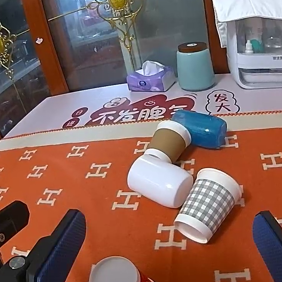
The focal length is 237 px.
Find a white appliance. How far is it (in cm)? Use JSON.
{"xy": [270, 57], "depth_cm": 59.8}
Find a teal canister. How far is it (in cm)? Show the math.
Pixel: (194, 67)
Edge pixels: (177, 68), (212, 65)
Apparent size = √((212 − 177)² + (68 − 65)²) = 35 px
Actual size ≈ 10.8 cm
Depth = focal length × actual size / apparent size = 237 × 10.8 / 35 = 73.1 cm
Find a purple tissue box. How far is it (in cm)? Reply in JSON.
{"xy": [150, 80], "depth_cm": 74.6}
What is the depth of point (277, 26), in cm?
55.9
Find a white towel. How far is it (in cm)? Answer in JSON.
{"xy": [265, 4], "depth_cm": 51.3}
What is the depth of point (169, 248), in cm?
32.2
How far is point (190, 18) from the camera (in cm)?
75.6
